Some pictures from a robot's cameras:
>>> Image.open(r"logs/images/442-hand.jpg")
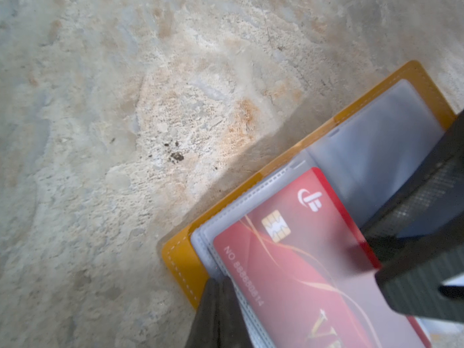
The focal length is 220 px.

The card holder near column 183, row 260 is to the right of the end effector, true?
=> No.
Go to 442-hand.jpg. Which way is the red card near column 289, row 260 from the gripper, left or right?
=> Right.
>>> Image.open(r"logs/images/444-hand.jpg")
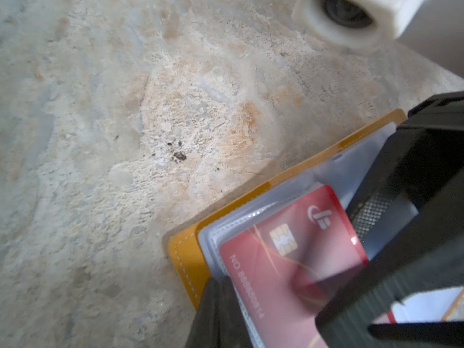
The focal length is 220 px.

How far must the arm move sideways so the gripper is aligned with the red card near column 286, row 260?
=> 0.03 m right.
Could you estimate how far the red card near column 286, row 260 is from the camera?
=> 0.09 m.
